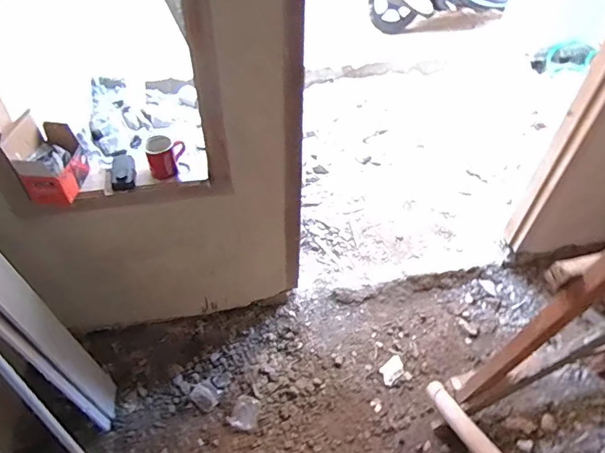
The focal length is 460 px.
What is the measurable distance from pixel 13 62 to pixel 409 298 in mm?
1999

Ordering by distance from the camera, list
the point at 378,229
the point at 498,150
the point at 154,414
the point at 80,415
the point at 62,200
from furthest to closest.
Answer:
the point at 498,150, the point at 378,229, the point at 154,414, the point at 80,415, the point at 62,200

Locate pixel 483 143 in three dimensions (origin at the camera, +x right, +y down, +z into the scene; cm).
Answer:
(90.9, -41.8, 228.2)

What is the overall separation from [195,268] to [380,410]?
699 millimetres

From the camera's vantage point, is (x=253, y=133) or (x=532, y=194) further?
(x=532, y=194)

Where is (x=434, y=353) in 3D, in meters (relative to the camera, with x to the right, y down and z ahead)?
(0.434, 0.418, 1.503)

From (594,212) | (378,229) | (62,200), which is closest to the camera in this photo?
(62,200)

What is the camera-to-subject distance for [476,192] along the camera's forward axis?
6.667 ft

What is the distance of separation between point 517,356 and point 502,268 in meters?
0.675

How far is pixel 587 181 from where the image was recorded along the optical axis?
1.488 m

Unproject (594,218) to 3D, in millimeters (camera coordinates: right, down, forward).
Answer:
(996, -27, 1534)

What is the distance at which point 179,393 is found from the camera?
4.525ft

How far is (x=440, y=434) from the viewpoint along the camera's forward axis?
1.332 meters

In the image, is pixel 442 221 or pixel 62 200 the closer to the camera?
pixel 62 200

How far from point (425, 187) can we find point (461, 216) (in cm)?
22.3

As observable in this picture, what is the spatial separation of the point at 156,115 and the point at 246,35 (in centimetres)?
155.8

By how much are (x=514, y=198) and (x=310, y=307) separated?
1.047 m

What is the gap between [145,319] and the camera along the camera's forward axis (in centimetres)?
144.5

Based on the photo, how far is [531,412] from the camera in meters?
1.378

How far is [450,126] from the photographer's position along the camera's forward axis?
2.421m

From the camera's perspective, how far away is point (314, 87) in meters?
2.550

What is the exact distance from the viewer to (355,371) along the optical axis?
4.783 feet

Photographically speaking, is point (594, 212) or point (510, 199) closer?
point (594, 212)
